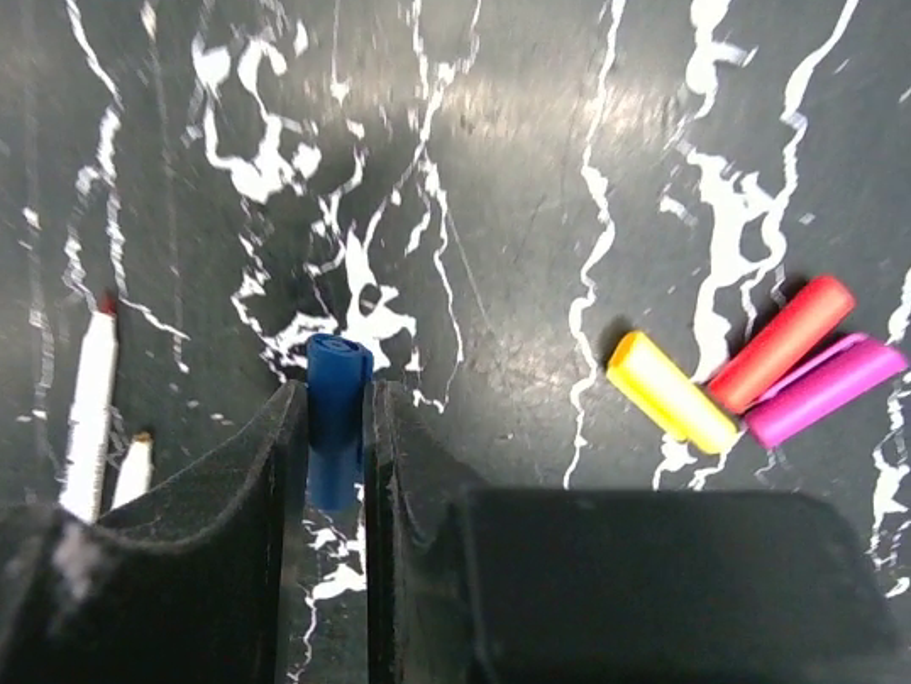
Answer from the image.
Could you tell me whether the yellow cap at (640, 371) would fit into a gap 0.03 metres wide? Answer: yes
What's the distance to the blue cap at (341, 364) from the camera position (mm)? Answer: around 137 millimetres
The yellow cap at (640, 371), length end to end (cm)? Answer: around 4 centimetres
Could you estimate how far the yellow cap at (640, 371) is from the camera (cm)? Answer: around 18 centimetres
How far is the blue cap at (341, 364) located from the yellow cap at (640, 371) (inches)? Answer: around 4 inches
